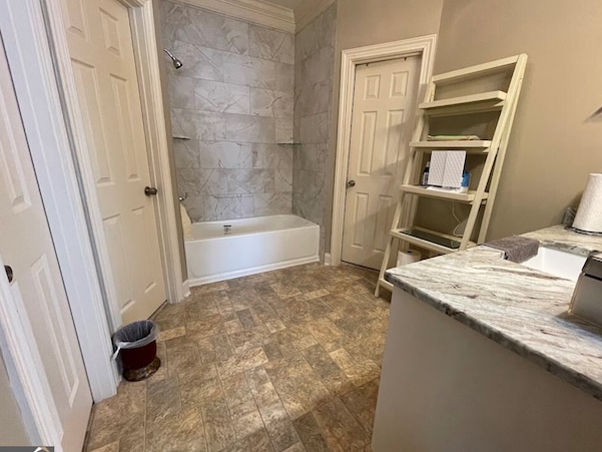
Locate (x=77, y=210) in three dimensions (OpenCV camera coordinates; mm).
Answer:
(-866, -58, 1030)

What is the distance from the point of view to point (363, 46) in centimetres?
214

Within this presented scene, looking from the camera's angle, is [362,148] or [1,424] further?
[362,148]

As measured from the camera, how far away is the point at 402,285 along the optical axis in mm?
658

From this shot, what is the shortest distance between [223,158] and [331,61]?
143cm

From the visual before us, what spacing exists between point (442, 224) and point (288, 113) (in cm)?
208

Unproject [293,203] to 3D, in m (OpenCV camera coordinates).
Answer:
(-0.09, -0.28, 3.31)

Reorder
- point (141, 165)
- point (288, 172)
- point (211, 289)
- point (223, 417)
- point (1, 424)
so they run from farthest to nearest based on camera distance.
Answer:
point (288, 172) → point (211, 289) → point (141, 165) → point (223, 417) → point (1, 424)

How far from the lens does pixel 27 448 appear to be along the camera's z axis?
583 mm

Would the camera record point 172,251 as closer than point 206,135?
Yes

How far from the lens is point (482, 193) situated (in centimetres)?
154

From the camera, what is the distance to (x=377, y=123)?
230 centimetres

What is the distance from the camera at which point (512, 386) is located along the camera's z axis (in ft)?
1.58

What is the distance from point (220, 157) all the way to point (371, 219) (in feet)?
5.65

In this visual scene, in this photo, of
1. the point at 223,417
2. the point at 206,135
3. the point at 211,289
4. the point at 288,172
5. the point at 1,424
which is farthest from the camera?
the point at 288,172

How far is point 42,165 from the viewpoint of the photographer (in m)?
0.92

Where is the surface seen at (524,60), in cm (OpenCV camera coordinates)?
(119, -88, 140)

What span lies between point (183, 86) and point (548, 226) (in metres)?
3.05

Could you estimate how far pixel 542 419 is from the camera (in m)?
0.44

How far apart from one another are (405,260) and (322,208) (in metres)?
1.02

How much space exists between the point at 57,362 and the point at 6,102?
2.79ft

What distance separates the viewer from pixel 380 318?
6.12 feet

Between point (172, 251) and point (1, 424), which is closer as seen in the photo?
point (1, 424)
